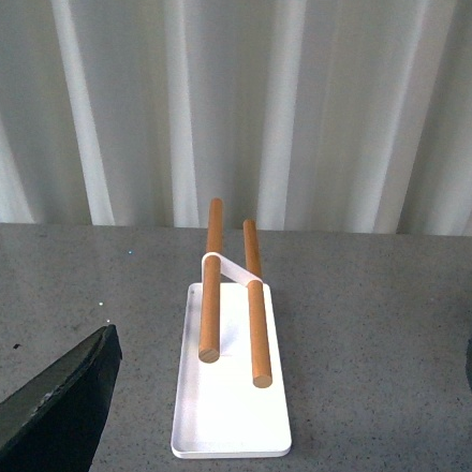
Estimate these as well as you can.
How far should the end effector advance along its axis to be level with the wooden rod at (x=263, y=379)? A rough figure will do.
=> 15 cm along the approach axis.
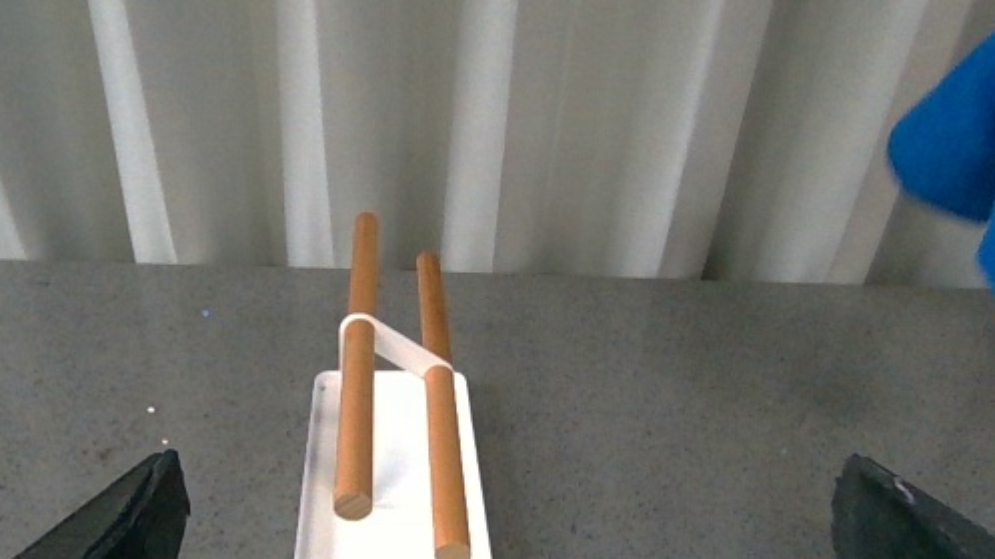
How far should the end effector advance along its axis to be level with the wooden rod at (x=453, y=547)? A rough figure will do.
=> 15 cm along the approach axis.
